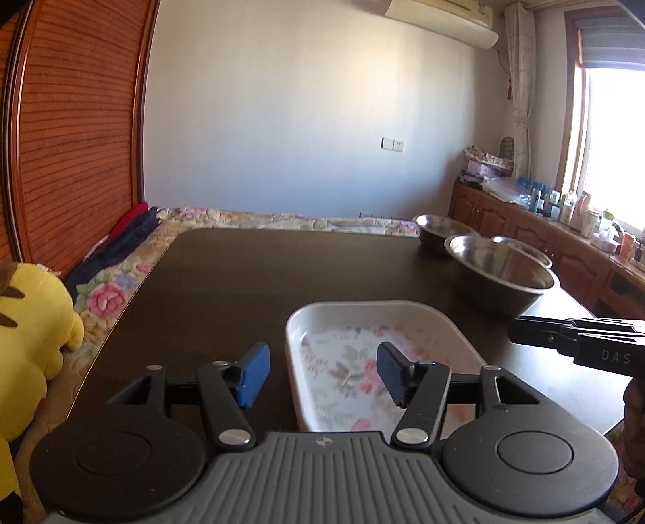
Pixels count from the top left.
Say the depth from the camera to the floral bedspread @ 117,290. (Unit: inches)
25.2 inches.
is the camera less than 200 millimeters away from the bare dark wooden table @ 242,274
No.
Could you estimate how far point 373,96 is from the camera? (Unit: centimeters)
183.7 centimeters.
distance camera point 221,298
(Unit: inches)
12.3 inches.
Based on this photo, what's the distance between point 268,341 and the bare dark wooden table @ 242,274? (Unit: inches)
5.1 inches.
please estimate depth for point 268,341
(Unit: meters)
0.265 meters.
